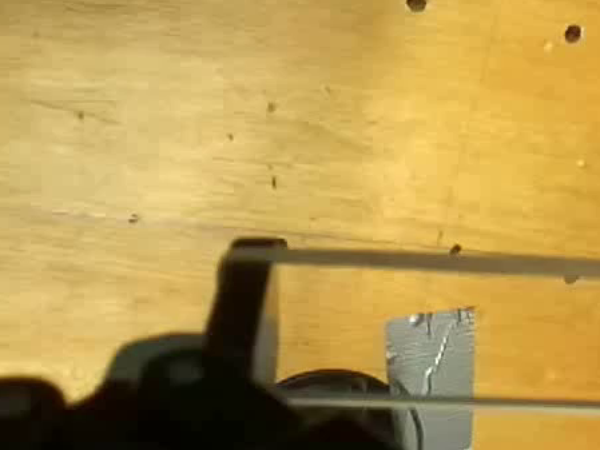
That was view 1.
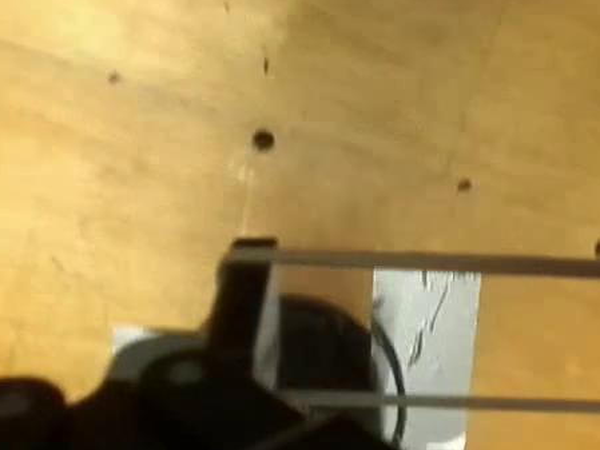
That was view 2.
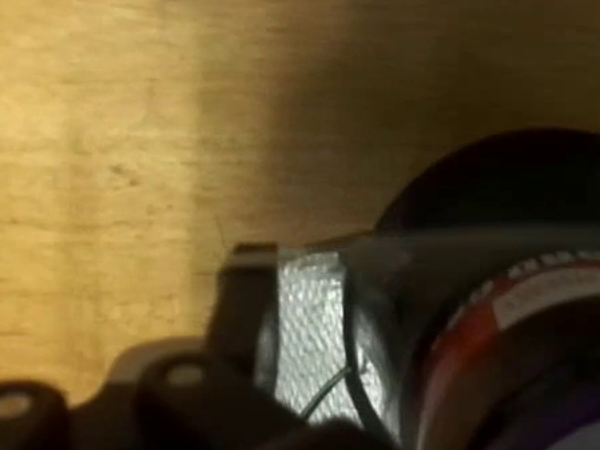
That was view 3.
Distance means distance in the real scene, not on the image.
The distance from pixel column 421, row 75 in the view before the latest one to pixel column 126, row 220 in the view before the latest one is 14.6 cm.
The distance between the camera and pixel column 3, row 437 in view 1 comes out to 10.5 cm.
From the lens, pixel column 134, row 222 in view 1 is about 45.3 cm away.
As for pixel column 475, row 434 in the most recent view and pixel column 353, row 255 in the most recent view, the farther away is pixel column 353, row 255 in the most recent view.
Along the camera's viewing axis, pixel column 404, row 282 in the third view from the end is 49.3 cm out.
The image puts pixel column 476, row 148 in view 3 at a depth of 25.5 cm.
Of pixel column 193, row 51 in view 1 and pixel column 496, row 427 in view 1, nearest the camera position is pixel column 193, row 51 in view 1.
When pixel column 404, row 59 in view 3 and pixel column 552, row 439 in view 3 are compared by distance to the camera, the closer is pixel column 552, row 439 in view 3.
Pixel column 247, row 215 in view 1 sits 46.2 cm from the camera.
